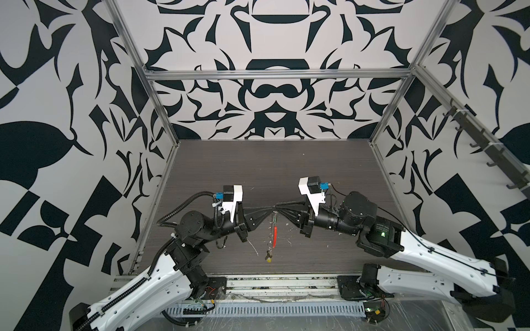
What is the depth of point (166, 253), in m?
0.513
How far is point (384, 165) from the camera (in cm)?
118.2
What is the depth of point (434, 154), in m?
0.834
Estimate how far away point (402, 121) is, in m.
1.034
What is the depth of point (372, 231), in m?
0.478
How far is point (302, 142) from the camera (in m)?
1.256
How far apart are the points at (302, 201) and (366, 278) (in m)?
0.369
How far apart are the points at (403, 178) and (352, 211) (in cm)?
76.9
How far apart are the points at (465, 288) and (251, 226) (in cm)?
47.6
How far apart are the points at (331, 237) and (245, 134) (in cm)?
72.5
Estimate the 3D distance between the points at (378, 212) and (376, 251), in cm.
10.1
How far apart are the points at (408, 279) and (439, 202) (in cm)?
36.9
